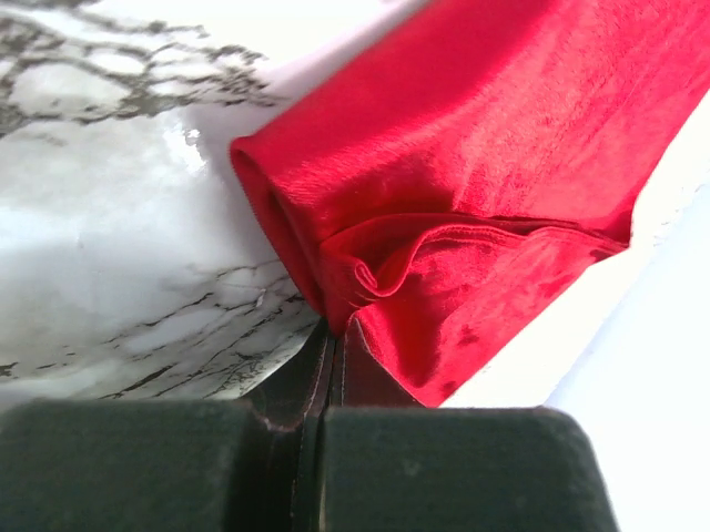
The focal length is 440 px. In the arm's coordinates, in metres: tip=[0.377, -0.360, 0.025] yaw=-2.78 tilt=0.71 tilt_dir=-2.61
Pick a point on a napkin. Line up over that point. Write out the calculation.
Napkin: at (477, 166)
Spot straight below the gripper: (330, 317)
Offset right in the picture ≈ 0.061 m
Offset up in the picture ≈ 0.039 m
Picture right, in the arm's axes = (cos(yaw), sin(yaw)) = (cos(-2.78), sin(-2.78)) = (-0.935, -0.354)
Picture up, in the arm's axes = (-sin(yaw), cos(yaw)) = (0.354, -0.935)
Move = offset right · picture right + offset up · picture up = 0.061 · (-0.935, -0.354) + 0.039 · (0.354, -0.935) = (-0.043, -0.058) m
New position = tip + move = (0.377, -0.360) + (-0.043, -0.058) = (0.334, -0.418) m
Length of the move = √((-0.043)² + (-0.058)²) = 0.072 m
Lined up before the move (within 0.02 m)? 0.072 ≥ 0.02, so no
